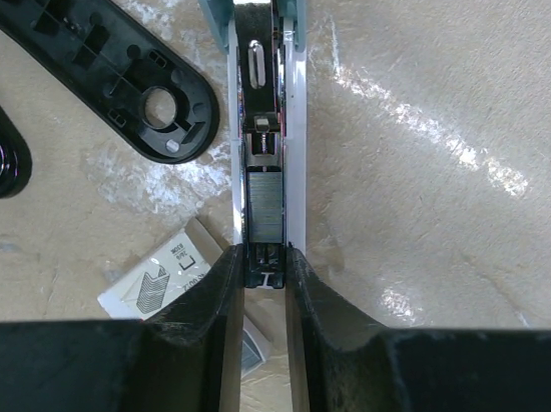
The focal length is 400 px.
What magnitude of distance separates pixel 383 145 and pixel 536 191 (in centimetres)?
6.1

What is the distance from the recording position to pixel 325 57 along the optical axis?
0.153 metres

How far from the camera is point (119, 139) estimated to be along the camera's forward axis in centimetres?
17.2

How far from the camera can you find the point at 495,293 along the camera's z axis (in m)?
0.161

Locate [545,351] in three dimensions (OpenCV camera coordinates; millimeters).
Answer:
(22, 12, 33)

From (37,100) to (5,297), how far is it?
0.102 m

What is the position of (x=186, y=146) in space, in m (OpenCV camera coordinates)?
(-0.037, -0.025, 0.166)

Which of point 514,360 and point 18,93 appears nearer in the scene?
point 514,360

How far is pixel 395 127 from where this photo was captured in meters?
0.155

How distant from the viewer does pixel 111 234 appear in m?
0.181

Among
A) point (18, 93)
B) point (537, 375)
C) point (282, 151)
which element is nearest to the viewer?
point (537, 375)

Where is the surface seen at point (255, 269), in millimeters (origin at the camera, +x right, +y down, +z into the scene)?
(-7, 23, 144)

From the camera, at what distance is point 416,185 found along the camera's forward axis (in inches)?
6.21

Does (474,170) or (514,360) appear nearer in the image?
(514,360)

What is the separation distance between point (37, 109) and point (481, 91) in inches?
7.33

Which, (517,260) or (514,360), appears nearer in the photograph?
(514,360)

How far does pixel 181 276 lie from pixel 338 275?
2.59 inches

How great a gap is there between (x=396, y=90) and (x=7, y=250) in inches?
7.69

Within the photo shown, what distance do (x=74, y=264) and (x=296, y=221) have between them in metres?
0.115

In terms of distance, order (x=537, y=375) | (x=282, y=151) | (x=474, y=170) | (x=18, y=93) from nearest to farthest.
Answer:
(x=537, y=375) → (x=282, y=151) → (x=474, y=170) → (x=18, y=93)

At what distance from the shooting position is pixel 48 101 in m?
0.173

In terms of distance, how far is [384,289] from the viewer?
0.168 m

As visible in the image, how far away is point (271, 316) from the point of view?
0.582ft
